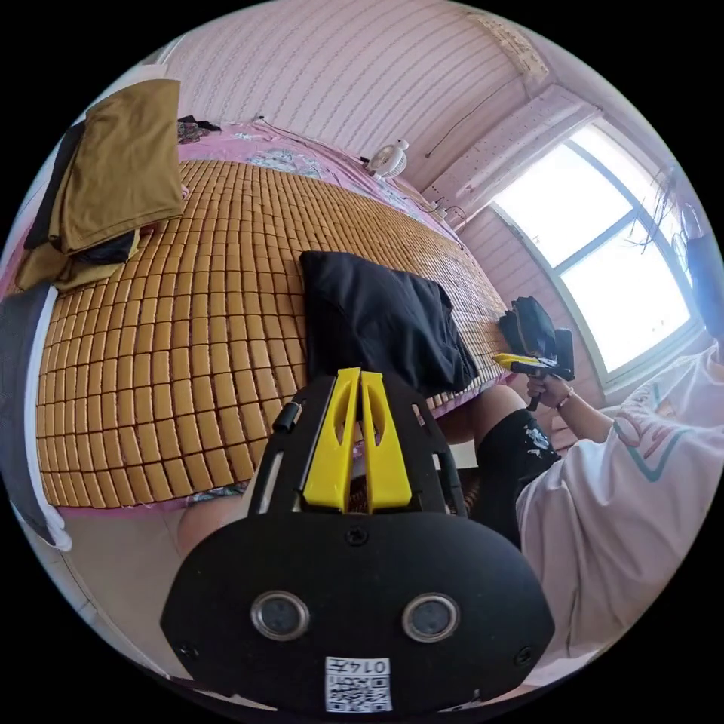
Of the point at (290, 384) and the point at (480, 213), the more remote from the camera is the point at (480, 213).
Of the point at (204, 342) and the point at (519, 256), the more remote from the camera is the point at (519, 256).
Of the point at (546, 334) and the point at (491, 424), the more remote from the camera is the point at (546, 334).
In camera coordinates, the point at (185, 308) has a depth of 218mm.
A string stretched from the point at (204, 342) to the point at (185, 308) would measure 61mm.
